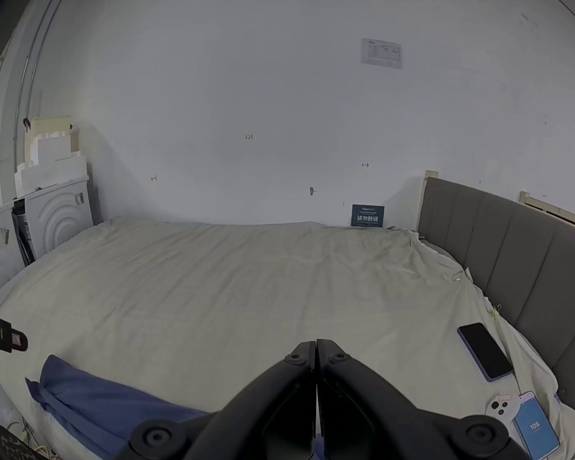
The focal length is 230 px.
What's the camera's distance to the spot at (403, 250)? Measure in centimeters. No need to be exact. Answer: Roughly 81 centimeters
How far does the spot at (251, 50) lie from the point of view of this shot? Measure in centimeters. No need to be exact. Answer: Roughly 98 centimeters
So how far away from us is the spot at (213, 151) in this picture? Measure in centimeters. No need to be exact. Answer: Roughly 119 centimeters
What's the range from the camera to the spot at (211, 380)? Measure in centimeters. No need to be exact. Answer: Roughly 34 centimeters
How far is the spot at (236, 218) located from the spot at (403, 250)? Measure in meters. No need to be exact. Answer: Roughly 0.89 meters
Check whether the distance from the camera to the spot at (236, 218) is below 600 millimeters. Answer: No
